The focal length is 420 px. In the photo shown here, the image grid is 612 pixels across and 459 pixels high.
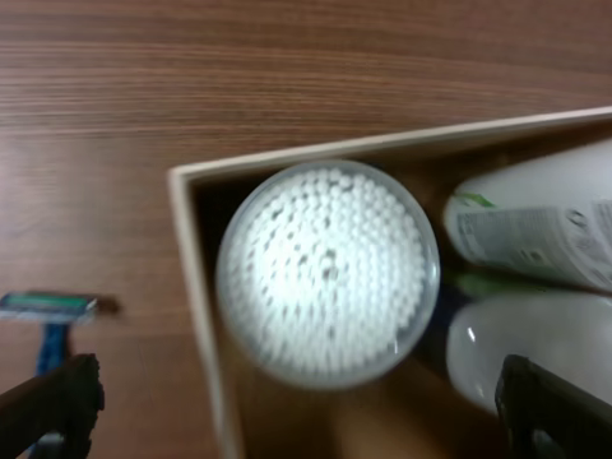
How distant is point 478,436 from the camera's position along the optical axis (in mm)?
251

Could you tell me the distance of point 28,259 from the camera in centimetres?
20.7

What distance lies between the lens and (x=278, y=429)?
9.03 inches

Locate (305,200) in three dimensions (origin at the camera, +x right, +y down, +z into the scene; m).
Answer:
(0.000, -0.010, 0.144)

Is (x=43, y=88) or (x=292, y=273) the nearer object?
(x=292, y=273)

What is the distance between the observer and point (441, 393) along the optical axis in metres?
0.246

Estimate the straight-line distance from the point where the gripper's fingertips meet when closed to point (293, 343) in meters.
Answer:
0.048

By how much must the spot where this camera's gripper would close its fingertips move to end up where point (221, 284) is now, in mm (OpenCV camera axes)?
(-28, -15, 49)

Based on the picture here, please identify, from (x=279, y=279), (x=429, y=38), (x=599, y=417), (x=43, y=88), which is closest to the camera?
(x=599, y=417)

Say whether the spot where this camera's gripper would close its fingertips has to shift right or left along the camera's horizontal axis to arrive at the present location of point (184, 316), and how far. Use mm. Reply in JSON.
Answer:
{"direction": "left", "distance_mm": 63}

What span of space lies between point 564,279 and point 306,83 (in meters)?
0.158

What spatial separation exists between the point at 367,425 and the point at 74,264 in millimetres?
184

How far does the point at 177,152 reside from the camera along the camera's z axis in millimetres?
219

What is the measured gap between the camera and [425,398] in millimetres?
244

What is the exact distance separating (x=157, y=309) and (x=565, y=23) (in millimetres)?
298

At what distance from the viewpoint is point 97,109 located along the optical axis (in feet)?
0.693

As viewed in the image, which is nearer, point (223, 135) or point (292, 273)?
point (292, 273)

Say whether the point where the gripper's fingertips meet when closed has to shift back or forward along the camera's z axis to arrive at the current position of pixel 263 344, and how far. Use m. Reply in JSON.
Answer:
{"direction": "forward", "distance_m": 0.047}

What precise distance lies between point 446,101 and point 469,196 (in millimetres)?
79

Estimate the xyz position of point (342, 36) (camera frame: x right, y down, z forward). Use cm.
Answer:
(2.0, -10.9, 23.3)

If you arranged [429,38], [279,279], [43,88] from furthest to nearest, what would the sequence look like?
[429,38]
[43,88]
[279,279]

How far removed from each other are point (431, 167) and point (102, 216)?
182 millimetres

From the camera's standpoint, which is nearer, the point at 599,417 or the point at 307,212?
the point at 599,417

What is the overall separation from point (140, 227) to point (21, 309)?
0.215ft

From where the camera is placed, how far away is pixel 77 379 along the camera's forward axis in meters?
0.086

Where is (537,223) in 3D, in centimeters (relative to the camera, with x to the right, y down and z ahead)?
(8.3, -0.2, 14.9)

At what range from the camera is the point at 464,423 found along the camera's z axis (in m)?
0.249
